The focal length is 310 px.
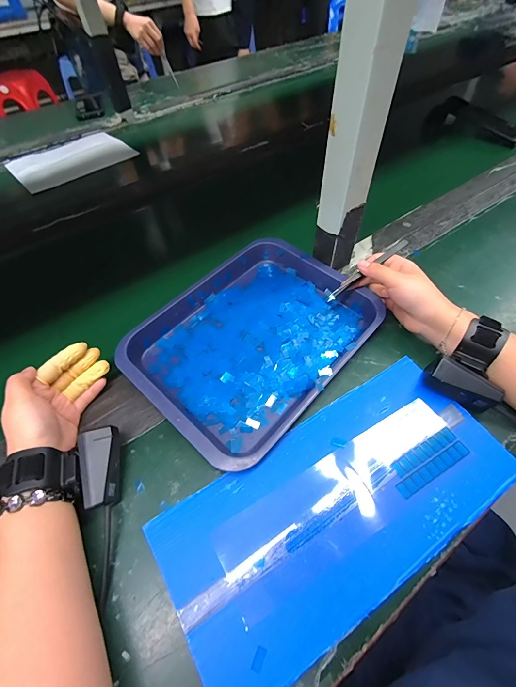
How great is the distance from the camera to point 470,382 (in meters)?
0.316

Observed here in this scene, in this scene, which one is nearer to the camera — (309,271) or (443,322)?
(443,322)

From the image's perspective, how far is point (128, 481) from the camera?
12.15 inches

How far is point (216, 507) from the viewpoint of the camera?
28.6cm

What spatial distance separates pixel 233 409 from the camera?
0.341 m

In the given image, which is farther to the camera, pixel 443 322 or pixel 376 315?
pixel 376 315

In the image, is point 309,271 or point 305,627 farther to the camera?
point 309,271

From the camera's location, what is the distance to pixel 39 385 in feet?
1.018

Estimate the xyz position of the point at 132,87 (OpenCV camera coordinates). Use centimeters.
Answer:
(-46.9, -95.7, 115.6)

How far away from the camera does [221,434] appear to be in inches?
12.91

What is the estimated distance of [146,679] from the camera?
0.232m

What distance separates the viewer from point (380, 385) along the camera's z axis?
0.350 meters

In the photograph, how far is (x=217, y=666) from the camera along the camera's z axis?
227mm

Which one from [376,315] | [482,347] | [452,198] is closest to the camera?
[482,347]

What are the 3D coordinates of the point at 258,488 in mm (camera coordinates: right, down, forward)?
(1, 139, 296)

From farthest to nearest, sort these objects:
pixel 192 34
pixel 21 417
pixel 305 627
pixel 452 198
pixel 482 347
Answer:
pixel 192 34, pixel 452 198, pixel 482 347, pixel 21 417, pixel 305 627

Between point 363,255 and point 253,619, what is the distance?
45.9 cm

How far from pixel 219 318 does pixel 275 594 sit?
0.963 feet

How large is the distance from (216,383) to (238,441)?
0.071m

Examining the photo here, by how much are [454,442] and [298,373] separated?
17.0 centimetres

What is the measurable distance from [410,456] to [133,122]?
1105mm

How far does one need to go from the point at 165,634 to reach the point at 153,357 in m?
0.261

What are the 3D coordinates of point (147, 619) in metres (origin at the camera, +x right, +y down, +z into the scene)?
(-0.089, 0.222, 0.248)
